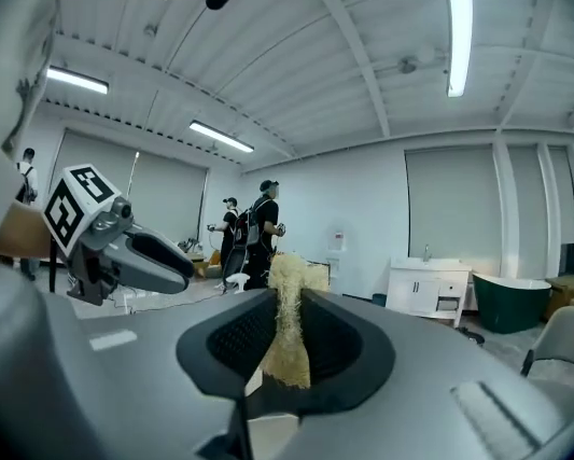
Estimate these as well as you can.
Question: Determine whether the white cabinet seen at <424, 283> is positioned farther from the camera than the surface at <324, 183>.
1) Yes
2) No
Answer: 2

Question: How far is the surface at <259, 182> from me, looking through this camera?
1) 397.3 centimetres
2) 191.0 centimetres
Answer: 1

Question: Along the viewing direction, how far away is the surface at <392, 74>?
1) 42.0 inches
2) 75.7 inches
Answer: 1

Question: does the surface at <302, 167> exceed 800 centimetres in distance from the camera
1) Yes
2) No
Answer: 2

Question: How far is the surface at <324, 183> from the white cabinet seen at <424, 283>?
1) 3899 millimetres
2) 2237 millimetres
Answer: 2

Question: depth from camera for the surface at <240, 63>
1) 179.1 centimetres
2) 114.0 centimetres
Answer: 2

